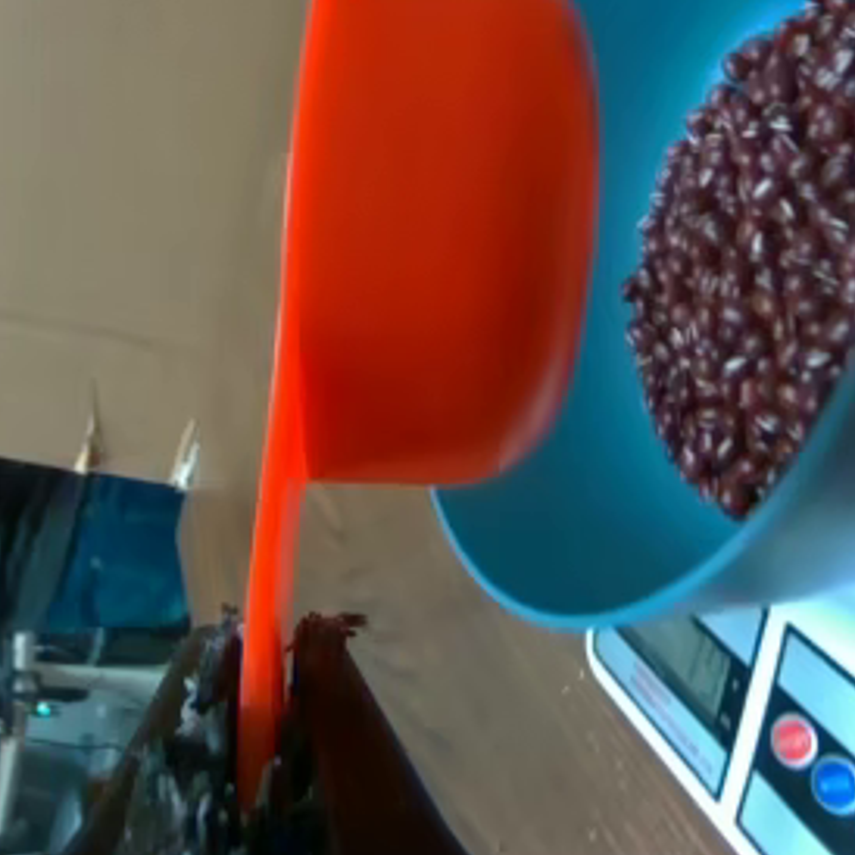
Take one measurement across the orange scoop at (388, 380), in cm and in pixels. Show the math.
Real span ~ 2.9 cm
Edges: (276, 370), (558, 397)
Span in the image = sqrt((558 - 276)**2 + (397 - 370)**2) = 283 px
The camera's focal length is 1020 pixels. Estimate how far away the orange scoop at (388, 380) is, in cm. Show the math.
Distance = focal length * real span / span in the image = 1020 * 2.9 / 283 = 10.5 cm
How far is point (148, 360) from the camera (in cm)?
106.2
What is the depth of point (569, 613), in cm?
18.2
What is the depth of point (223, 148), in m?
1.00
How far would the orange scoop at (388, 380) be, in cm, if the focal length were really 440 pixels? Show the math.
Distance = focal length * real span / span in the image = 440 * 2.9 / 283 = 4.5 cm
